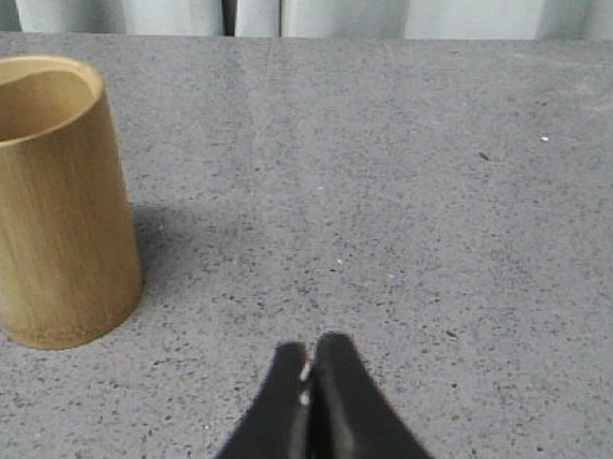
Question: am i right that point <604, 8> is further from camera than point <113, 298>
Answer: Yep

Question: Where along the depth axis is point <559, 393>, counting from the camera?
Answer: 14.0 inches

Question: In this picture, how far from the camera is point <330, 211>?
Answer: 18.3 inches

Question: Distance of point <179, 81> from the lens?
Answer: 23.5 inches

Question: Report the depth value at point <569, 90>.
Answer: 23.0 inches

